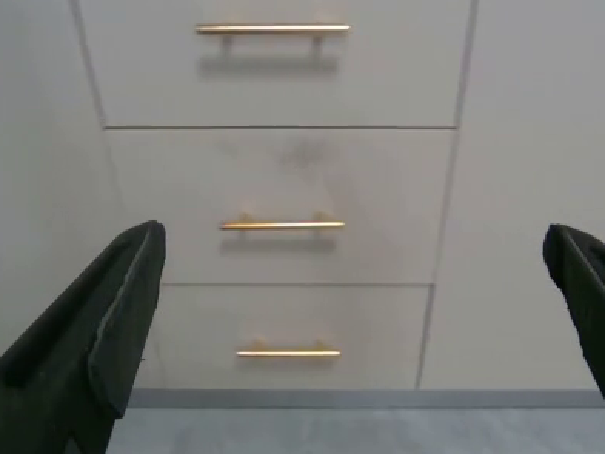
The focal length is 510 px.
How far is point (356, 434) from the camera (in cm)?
82.2
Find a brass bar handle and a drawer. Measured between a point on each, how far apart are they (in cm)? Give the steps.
Brass bar handle: pixel (304, 30), depth ~ 53.0 cm
Drawer: pixel (373, 76), depth ~ 56.8 cm
Difference in the image plane ~ 8.5 cm
Depth difference = 56.8 - 53.0 = 3.8 cm
Straight-line distance = sqrt(difference in the image plane**2 + depth difference**2) = sqrt(8.5**2 + 3.8**2) = 9.3 cm
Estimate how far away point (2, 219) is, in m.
0.669
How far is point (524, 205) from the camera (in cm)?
67.3
